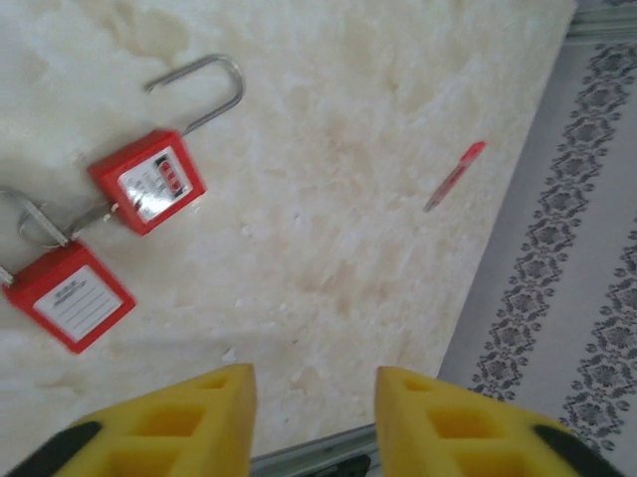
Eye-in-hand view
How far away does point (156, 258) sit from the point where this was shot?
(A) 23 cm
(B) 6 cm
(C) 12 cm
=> A
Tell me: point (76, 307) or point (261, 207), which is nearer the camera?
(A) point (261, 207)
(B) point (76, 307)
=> B
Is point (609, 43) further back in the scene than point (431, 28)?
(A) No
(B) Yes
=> B
